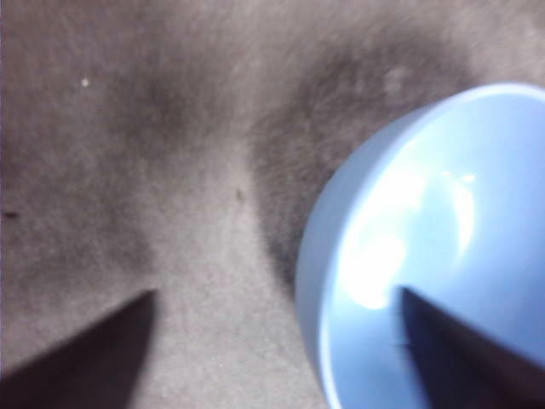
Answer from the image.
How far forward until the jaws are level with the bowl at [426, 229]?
around 5.5 centimeters

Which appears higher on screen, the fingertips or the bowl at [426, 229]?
the bowl at [426, 229]

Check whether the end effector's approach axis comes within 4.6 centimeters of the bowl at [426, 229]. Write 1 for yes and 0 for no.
0

